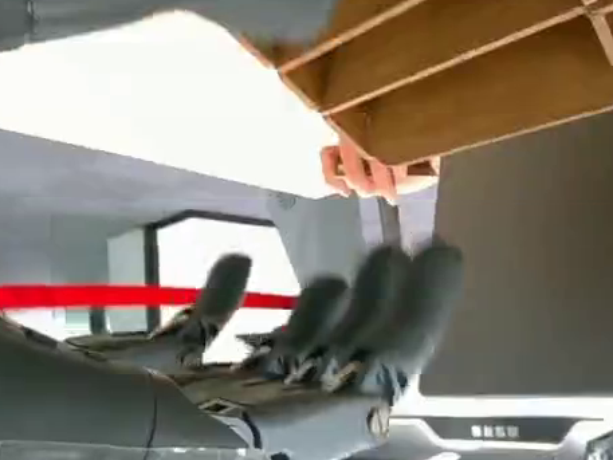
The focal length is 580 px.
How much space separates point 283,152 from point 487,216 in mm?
378

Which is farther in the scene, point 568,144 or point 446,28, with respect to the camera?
point 568,144

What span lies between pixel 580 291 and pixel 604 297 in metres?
0.01

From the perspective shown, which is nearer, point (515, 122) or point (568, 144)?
point (515, 122)

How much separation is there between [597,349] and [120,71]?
0.34m

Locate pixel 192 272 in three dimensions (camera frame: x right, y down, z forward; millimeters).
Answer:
(-767, 294, 3976)

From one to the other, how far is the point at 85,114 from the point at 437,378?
357mm

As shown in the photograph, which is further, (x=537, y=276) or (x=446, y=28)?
(x=537, y=276)

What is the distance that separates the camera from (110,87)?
1.415ft

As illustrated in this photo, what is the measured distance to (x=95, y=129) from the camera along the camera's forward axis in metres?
0.52

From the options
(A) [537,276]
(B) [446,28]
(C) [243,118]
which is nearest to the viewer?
(B) [446,28]

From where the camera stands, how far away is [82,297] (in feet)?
4.06

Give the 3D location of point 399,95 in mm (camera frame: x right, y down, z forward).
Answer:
(37, -53, 231)

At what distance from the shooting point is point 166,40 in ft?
1.21

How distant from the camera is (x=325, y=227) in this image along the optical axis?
62.93 inches

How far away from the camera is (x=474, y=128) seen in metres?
0.21

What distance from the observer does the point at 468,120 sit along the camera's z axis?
0.686 ft

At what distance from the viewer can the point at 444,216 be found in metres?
0.32

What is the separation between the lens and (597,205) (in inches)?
10.14

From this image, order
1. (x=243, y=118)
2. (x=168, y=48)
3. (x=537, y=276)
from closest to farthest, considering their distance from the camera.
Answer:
(x=537, y=276)
(x=168, y=48)
(x=243, y=118)

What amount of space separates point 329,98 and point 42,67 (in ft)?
0.83

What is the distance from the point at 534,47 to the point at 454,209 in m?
0.13

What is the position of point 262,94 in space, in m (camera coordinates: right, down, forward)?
(-0.035, -0.109, 0.475)
